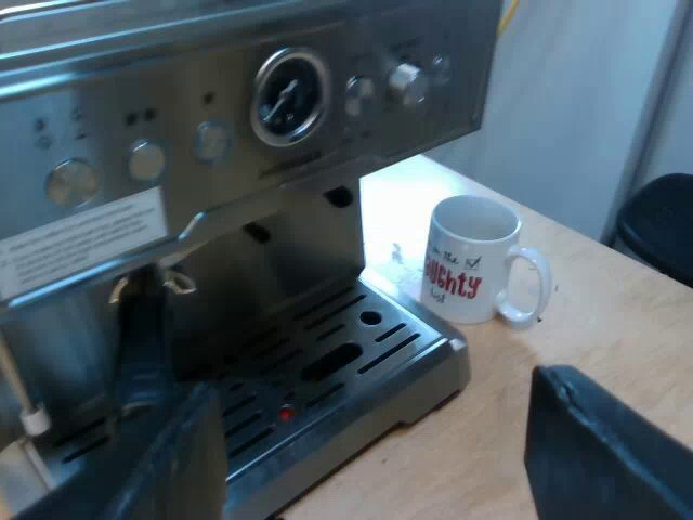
distance from the espresso machine at pixel x=162, y=142 to the table at pixel x=616, y=325 is roughly 19 in
From the viewpoint of this photo, the table at pixel x=616, y=325 is 24 in away.
From the lens, the espresso machine at pixel x=162, y=142 is about 10 in away.
As the crow flies, the mug at pixel x=468, y=265 to the surface at x=146, y=208 is 14 in.
Measured from the camera, the surface at x=280, y=155 is 12 in away.
Relative to the camera, the surface at x=146, y=208 sits at a depth of 11 in.
